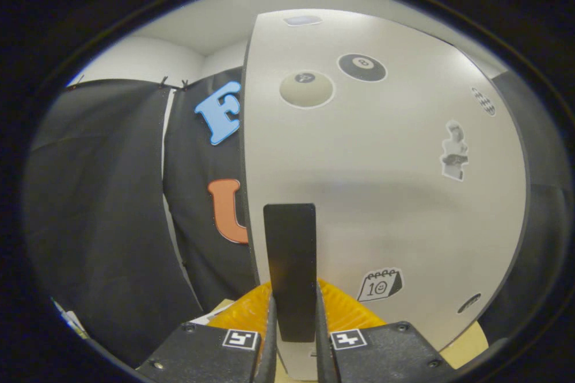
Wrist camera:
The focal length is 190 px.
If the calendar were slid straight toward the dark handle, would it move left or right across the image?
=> left
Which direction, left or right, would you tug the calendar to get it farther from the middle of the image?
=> right
